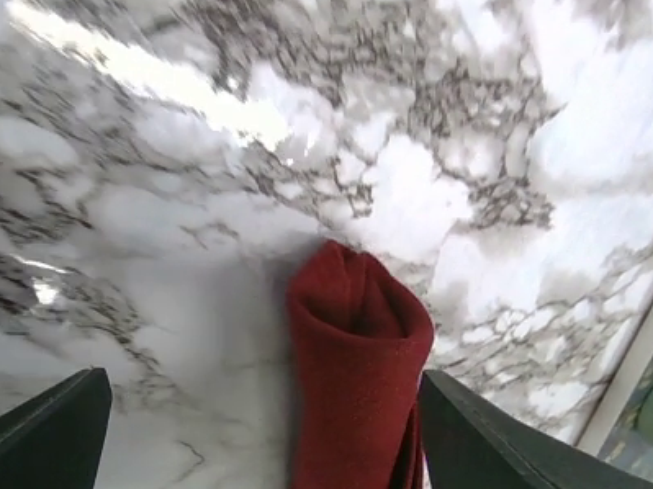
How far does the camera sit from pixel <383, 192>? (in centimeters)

Its depth is about 23 centimeters.

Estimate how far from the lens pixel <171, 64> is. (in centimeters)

About 16 centimeters from the camera.

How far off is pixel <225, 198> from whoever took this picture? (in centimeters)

Close to 18 centimeters.

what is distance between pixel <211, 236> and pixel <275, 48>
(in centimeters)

Approximately 5 centimeters.

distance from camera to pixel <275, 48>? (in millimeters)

About 178 millimeters.

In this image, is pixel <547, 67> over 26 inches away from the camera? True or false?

False

